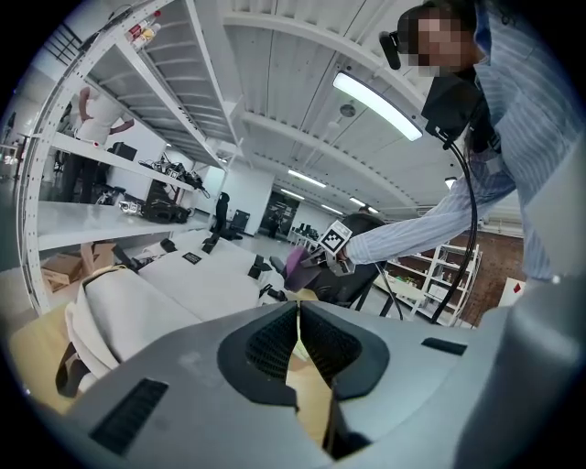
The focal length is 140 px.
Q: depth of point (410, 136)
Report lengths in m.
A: 1.18 m
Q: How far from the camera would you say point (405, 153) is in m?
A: 1.87 m
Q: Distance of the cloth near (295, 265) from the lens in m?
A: 0.49 m
